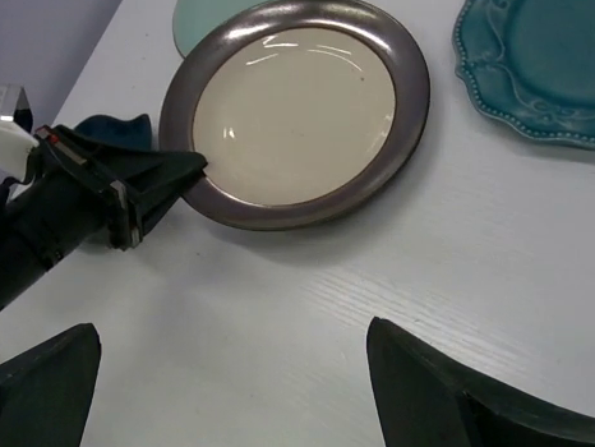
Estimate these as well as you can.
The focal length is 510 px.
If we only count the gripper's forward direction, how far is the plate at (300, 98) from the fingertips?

I'd say 312 mm.

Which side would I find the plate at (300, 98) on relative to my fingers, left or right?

Easy: right.

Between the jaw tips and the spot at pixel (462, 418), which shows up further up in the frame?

The jaw tips are further up in the frame.

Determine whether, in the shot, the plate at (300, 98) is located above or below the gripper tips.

In the shot, the plate at (300, 98) is above the gripper tips.

